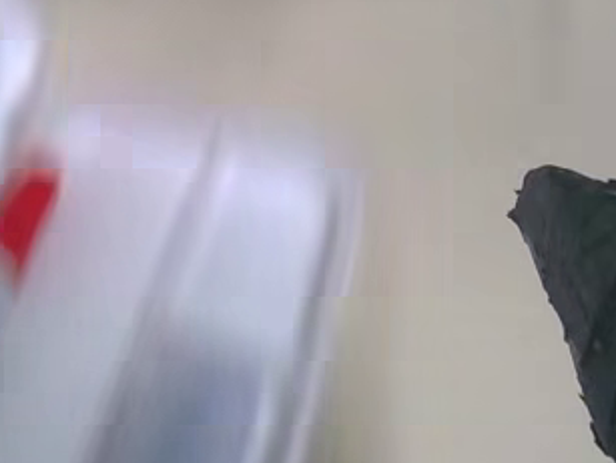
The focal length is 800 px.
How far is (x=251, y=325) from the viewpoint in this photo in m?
0.19

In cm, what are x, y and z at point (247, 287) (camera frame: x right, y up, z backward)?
(-1.5, -1.3, -19.4)

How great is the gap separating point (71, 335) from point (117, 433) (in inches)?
1.00

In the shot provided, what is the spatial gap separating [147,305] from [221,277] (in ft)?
0.06

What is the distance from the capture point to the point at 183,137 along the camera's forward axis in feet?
0.70

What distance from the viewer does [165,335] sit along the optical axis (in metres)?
0.18

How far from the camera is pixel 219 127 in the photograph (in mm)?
218

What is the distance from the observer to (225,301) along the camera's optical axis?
0.627 ft

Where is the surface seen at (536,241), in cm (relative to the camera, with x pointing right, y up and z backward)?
(2.8, -0.1, -10.4)

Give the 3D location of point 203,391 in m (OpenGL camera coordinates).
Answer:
(-0.023, -0.035, -0.178)

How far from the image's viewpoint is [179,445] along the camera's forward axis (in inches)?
6.73

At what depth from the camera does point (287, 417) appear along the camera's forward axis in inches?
7.01

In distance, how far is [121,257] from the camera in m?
0.19

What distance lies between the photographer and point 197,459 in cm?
17.0
